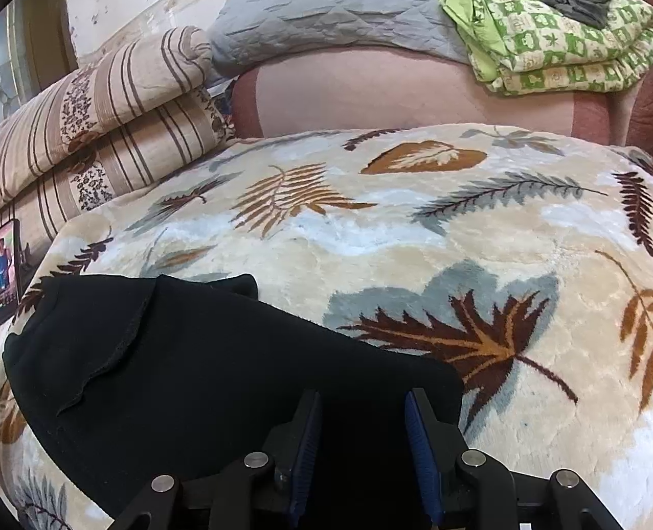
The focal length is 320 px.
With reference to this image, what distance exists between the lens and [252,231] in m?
0.281

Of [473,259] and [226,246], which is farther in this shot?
[226,246]

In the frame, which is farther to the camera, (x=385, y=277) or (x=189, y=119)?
(x=189, y=119)

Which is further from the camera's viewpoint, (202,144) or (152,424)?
(202,144)

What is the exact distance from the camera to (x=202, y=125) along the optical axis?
1.635 ft

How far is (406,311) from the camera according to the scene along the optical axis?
0.176 meters

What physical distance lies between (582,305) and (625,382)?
56 millimetres

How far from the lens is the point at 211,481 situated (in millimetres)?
67

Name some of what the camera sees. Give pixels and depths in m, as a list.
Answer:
- black pants (212,367): 0.127 m
- leaf blanket (509,244): 0.204 m

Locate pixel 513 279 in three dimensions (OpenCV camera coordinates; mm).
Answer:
(119, 5, 176)

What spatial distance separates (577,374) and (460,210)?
17.1cm

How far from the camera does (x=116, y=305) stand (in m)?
0.192

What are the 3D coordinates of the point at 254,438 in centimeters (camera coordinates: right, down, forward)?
(-2.9, 6.5, 10.6)

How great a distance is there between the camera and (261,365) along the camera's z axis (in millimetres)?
126

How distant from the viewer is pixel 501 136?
0.414m

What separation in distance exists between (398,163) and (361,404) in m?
0.308

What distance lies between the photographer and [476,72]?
432 mm

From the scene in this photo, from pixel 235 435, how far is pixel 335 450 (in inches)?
1.58
